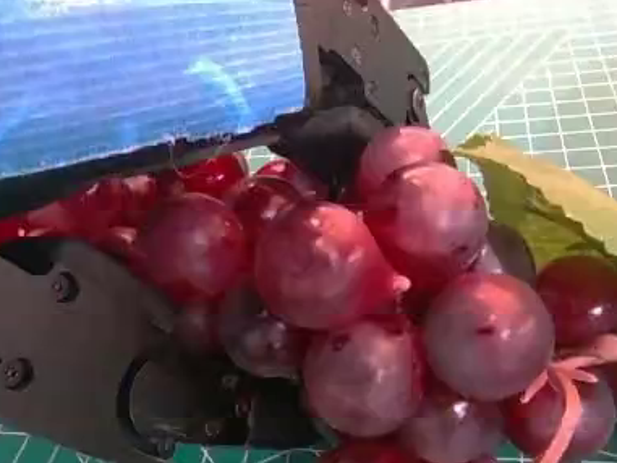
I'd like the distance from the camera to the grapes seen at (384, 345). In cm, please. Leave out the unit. 9.0
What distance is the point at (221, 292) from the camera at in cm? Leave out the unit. 10.2
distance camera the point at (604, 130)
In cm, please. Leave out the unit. 20.7
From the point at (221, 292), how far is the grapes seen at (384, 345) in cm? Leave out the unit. 2.8
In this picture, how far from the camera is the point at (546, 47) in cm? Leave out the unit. 26.3
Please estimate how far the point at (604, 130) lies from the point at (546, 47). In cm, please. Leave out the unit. 7.0
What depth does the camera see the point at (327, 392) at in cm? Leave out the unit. 9.1
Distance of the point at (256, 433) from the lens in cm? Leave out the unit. 10.7
